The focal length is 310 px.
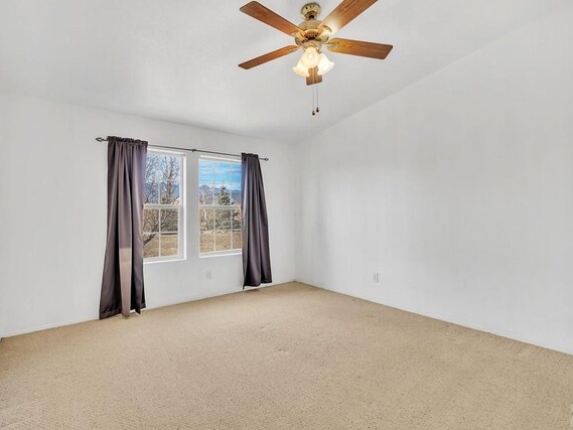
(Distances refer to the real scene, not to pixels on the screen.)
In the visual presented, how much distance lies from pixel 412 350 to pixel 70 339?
3170mm

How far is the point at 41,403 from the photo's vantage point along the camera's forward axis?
1980mm

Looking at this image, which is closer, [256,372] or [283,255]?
[256,372]

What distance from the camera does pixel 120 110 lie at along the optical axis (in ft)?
11.8

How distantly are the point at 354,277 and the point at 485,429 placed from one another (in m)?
2.70

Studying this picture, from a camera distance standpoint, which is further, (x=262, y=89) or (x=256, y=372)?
(x=262, y=89)

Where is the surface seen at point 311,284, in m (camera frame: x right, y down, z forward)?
(0.42, 1.15, 5.08)

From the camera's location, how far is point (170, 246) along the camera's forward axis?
417cm

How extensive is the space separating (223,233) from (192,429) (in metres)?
3.13

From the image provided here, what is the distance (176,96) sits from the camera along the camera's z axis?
3383mm

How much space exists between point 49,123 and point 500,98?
15.0 feet

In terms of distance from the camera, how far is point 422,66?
3.35 m

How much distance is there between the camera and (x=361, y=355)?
2604 mm

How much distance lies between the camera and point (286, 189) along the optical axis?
5.32 metres

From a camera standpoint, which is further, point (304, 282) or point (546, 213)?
point (304, 282)

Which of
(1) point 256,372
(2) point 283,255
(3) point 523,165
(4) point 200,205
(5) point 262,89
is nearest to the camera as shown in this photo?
(1) point 256,372

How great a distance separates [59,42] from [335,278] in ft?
13.5

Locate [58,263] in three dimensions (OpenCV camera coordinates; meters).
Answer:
(-2.41, 0.51, 3.27)

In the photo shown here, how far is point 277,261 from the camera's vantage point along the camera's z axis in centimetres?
518

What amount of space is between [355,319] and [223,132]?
3150 millimetres

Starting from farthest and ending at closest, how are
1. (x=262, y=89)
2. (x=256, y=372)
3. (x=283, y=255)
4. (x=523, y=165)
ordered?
1. (x=283, y=255)
2. (x=262, y=89)
3. (x=523, y=165)
4. (x=256, y=372)

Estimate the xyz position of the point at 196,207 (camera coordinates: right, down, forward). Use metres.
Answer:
(-1.25, -0.10, 4.30)

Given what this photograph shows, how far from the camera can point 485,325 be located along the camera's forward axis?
3.09m
